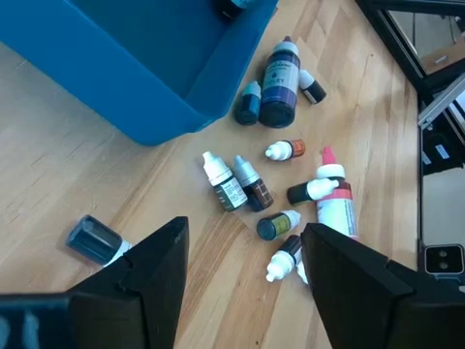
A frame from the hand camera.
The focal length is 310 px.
Measured left/right from the fingertips, the lone blue vial near x=93, y=238 sits seventy-eight millimetres left.
Only counting the approach direction, the lone blue vial near x=93, y=238 is forward of the fingertip plane by fifty millimetres.
